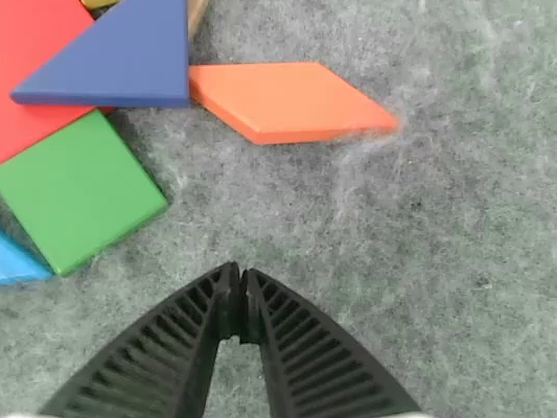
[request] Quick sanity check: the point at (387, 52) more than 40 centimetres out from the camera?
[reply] No.
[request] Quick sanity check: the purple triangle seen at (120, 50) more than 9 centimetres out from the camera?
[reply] Yes.
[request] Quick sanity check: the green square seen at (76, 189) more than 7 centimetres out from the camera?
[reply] Yes.
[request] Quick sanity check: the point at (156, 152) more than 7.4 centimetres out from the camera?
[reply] Yes.
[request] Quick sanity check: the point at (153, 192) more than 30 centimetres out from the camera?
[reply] No.
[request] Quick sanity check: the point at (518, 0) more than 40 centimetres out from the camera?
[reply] No.
